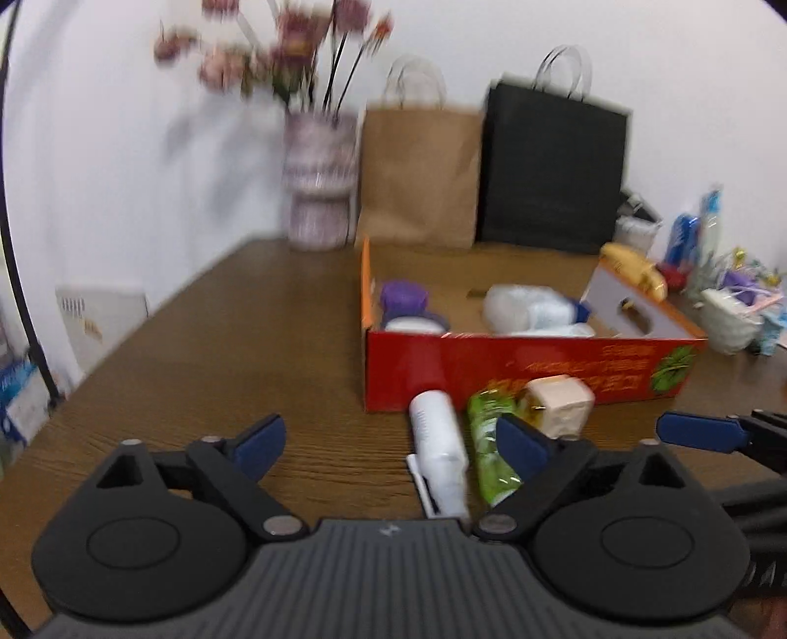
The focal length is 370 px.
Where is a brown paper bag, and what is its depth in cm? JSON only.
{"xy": [419, 154], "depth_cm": 56.7}
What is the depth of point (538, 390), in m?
0.233
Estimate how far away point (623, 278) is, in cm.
39.4
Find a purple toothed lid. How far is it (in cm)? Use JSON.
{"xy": [400, 296], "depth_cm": 39.4}
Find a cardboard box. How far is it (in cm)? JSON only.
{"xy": [643, 349], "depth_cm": 25.0}
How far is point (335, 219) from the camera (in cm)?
59.8
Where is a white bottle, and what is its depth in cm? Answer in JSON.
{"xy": [441, 451], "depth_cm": 20.0}
